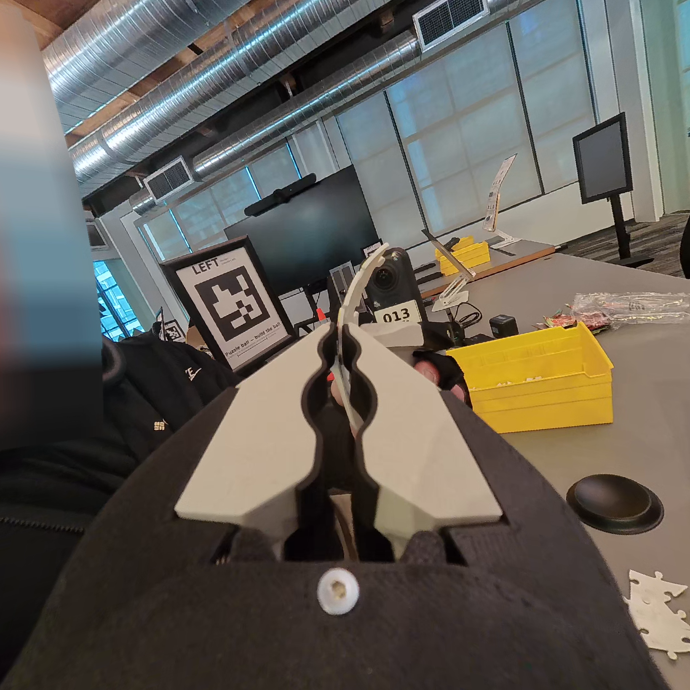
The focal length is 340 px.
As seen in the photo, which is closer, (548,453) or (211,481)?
(211,481)

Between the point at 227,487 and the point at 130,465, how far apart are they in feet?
1.174

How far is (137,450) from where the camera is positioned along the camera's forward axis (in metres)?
0.359

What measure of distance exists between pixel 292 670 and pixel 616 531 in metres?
0.488

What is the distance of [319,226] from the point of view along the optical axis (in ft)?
12.622

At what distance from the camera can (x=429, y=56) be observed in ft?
13.142

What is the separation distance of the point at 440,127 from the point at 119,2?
374.4 centimetres

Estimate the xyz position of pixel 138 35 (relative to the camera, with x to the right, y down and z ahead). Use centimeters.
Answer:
(-136.8, -203.7, 229.8)

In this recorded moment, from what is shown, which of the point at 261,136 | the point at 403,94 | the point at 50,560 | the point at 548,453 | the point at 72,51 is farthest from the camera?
the point at 403,94

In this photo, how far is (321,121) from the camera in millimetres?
4496

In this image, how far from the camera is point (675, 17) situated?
146.82 inches

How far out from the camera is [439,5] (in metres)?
3.568

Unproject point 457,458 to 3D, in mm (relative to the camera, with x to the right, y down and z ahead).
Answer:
(25, 26, 75)

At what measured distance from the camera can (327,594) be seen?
0.049 m

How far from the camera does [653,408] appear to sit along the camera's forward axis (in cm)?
53.7

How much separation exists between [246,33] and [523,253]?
2766mm

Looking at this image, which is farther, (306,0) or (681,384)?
(306,0)
